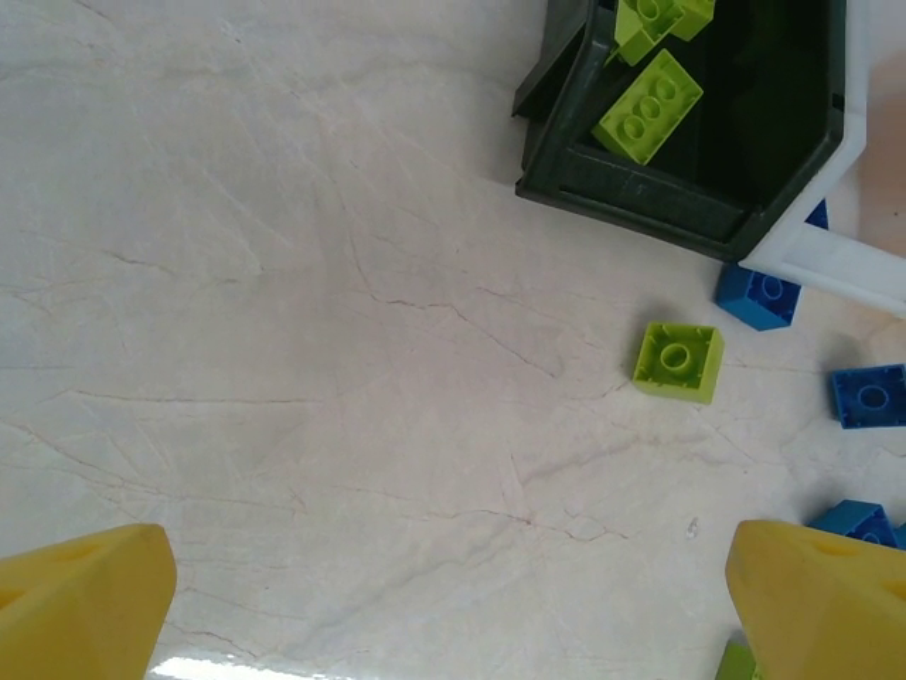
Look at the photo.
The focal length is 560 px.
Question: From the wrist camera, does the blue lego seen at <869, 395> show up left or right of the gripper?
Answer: right

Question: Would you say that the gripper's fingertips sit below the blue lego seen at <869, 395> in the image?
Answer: yes

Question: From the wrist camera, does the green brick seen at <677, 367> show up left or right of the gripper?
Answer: right

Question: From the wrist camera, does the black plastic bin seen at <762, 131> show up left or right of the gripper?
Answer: right

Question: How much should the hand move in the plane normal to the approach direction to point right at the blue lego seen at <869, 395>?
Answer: right: 23.0 cm / down: 8.5 cm

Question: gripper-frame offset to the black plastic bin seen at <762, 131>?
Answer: right: 15.1 cm / up: 4.8 cm / forward: 21.1 cm

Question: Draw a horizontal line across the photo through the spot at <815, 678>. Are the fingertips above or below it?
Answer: above

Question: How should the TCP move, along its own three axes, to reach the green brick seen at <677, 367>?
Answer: right: 10.6 cm / down: 5.0 cm / forward: 15.4 cm

